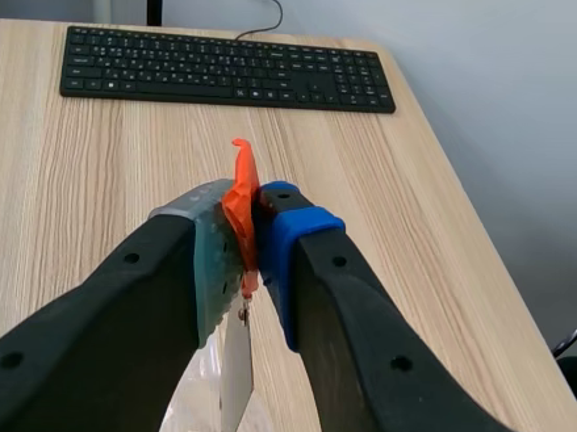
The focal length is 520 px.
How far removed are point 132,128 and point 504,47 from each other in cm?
50.0

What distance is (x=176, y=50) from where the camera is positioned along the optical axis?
643 millimetres

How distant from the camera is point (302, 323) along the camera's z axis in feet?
0.333

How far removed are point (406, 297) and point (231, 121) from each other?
28.4 cm

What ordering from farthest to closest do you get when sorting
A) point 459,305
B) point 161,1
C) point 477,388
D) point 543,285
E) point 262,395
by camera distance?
point 543,285 → point 161,1 → point 459,305 → point 477,388 → point 262,395

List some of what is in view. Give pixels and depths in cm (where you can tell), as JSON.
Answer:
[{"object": "tag", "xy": [243, 208], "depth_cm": 12.0}, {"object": "strip", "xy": [234, 382]}]

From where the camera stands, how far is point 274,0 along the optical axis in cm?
82.1

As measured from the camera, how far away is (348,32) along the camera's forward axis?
2.574ft

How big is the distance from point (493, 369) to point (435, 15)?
47.8 cm

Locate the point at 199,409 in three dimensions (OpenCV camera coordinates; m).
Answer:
(-0.070, 0.151, 0.411)

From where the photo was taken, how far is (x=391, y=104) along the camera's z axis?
67.7cm

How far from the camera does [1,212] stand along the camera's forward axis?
47.7 centimetres

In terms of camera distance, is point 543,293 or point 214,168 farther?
point 543,293

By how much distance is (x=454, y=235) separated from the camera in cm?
57.4

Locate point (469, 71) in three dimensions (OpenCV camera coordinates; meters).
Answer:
(0.263, -0.210, 0.728)

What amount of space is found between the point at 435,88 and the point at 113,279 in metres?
0.762

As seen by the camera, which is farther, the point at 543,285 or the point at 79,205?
the point at 543,285

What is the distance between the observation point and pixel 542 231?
0.841m
